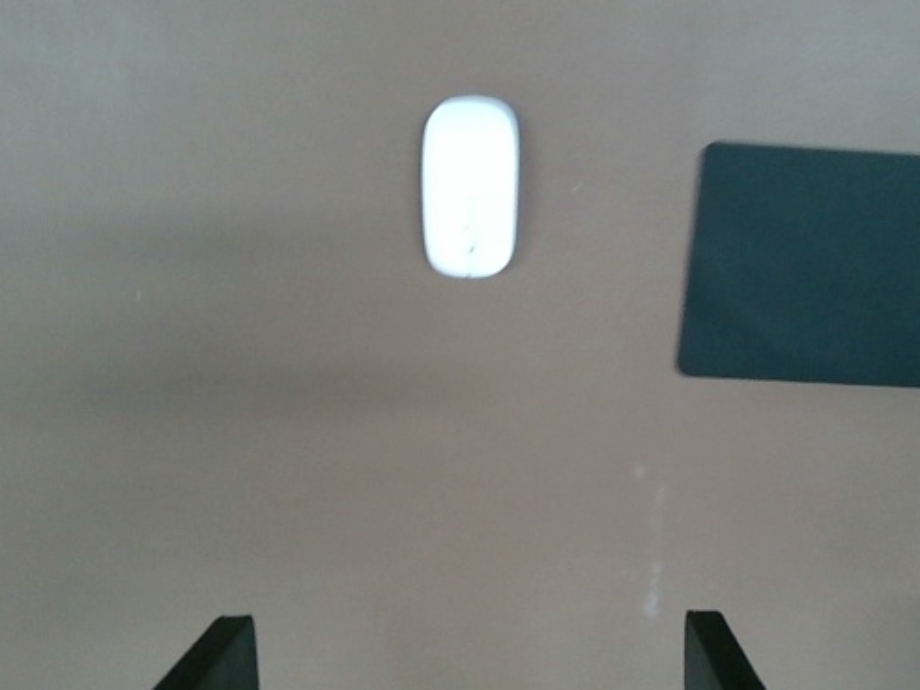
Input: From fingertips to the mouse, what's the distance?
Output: approx. 13.7 inches
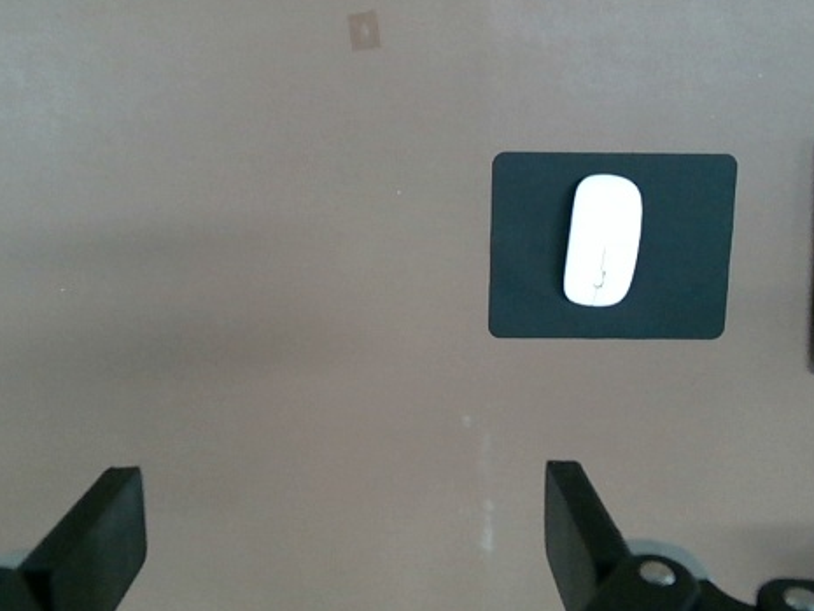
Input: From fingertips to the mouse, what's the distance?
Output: approx. 17.5 inches
